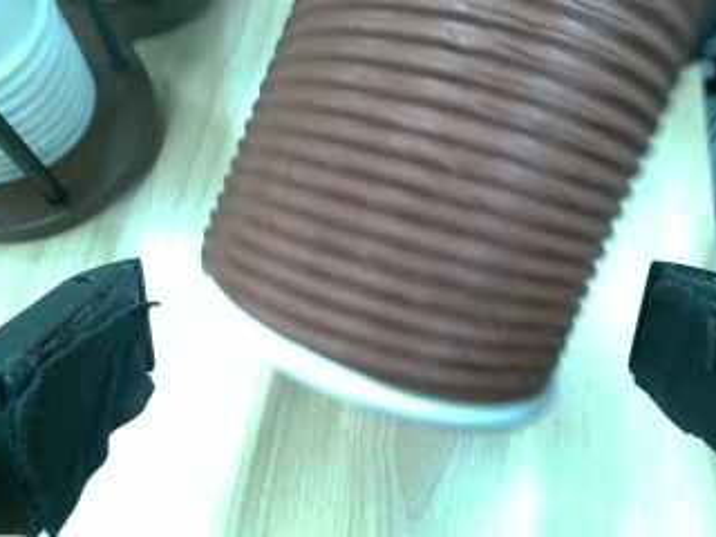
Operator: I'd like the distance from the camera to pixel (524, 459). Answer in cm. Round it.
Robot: 18 cm
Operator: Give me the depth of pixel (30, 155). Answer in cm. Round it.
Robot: 15 cm
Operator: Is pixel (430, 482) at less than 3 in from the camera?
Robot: No
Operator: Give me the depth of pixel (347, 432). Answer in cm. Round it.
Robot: 18 cm
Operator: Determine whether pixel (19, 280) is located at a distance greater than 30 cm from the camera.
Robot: No
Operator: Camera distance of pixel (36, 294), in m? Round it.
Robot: 0.18 m
